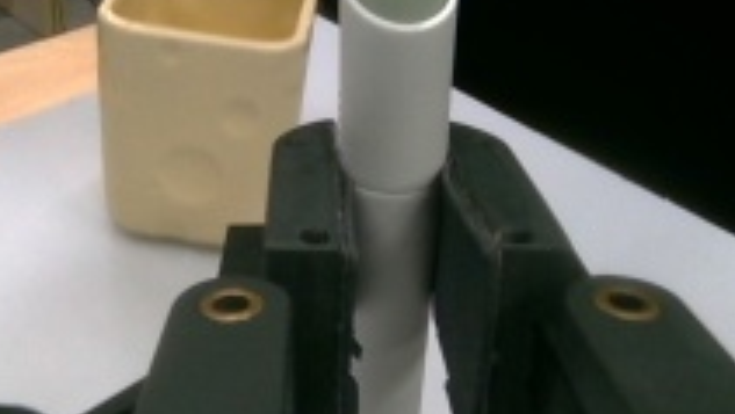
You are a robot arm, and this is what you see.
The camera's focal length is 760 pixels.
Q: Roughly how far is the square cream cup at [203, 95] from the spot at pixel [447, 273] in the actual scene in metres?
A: 0.21 metres.
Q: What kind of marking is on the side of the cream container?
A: Round, shallow dimples
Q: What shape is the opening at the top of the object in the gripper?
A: Round
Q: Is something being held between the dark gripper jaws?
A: Yes, a pale tube is between the jaws.
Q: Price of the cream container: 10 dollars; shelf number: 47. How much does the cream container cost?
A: 10 dollars
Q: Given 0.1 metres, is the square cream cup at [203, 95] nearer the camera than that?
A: Nope.
